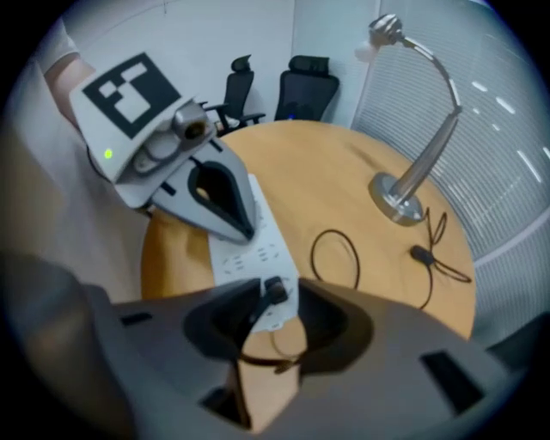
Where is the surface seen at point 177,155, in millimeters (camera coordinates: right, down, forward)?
(-85, -51, 85)

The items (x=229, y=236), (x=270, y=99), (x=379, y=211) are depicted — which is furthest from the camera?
(x=270, y=99)

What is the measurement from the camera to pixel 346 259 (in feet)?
0.566

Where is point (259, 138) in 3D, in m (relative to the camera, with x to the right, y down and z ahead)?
(-0.067, -0.253, 0.383)

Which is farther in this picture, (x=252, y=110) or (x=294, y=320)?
(x=252, y=110)

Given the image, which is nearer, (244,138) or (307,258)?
(307,258)

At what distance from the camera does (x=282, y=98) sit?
934mm

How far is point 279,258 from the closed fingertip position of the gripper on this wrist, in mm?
38

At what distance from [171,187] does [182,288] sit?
0.133 metres

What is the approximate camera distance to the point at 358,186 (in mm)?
275

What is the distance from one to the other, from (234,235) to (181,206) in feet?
0.182

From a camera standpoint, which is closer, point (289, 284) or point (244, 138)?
point (289, 284)

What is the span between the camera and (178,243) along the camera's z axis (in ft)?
0.548

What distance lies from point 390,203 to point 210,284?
346 millimetres

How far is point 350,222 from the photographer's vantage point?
0.213 m

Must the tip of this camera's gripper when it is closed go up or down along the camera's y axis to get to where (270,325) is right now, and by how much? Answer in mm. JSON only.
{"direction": "down", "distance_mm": 56}

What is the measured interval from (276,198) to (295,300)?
0.545 ft

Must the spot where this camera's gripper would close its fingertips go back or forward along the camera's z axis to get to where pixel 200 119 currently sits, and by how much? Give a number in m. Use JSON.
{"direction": "back", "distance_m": 0.032}

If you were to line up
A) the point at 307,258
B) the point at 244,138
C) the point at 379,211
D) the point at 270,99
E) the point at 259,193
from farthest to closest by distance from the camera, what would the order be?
1. the point at 270,99
2. the point at 244,138
3. the point at 379,211
4. the point at 259,193
5. the point at 307,258

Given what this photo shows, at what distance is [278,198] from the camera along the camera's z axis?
23.0 centimetres

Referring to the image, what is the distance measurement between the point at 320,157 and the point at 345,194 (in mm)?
146

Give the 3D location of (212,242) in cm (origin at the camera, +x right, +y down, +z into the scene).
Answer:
(-8.4, 3.4, 14.9)

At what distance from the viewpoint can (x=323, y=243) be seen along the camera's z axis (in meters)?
0.185

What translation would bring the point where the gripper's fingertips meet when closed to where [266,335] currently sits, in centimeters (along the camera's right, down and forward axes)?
(-0.7, 7.9, 0.4)

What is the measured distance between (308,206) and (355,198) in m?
0.114

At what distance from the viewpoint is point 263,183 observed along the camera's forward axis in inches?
9.95

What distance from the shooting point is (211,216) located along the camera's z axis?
0.109 meters
